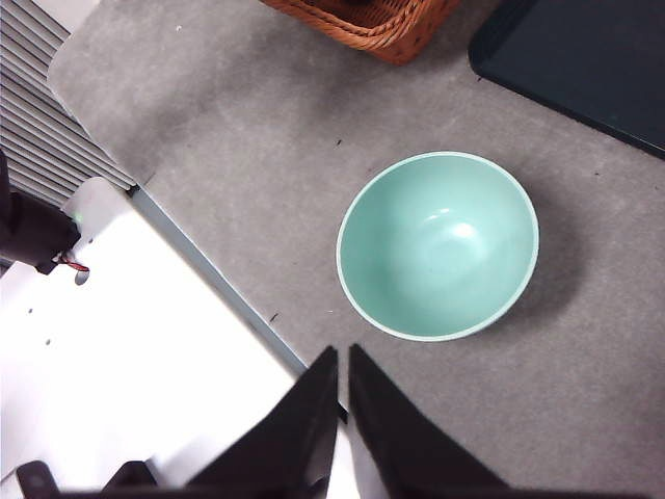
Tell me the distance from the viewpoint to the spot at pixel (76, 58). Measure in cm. 61.8 centimetres
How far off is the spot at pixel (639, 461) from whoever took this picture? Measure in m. 0.246 metres
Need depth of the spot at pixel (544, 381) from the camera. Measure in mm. 277 millimetres
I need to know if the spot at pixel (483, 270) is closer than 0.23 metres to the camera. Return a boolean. False
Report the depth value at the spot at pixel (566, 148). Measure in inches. 12.6 inches
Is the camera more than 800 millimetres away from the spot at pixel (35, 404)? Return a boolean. False
